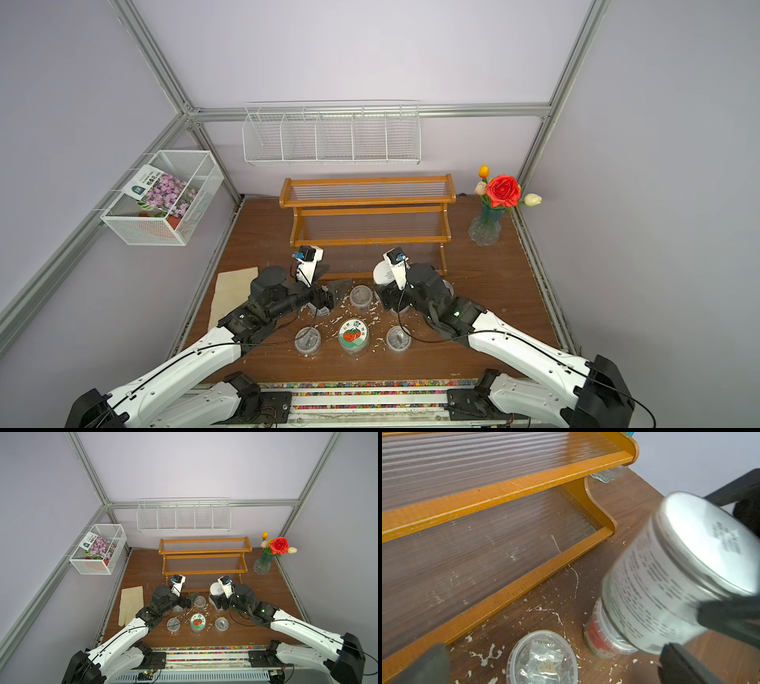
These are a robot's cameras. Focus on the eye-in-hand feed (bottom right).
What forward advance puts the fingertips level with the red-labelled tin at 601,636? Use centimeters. 12.0
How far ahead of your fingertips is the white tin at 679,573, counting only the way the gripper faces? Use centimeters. 4.5
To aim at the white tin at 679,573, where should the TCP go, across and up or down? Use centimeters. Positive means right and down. 7.5, -0.5
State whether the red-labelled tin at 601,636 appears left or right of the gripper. right
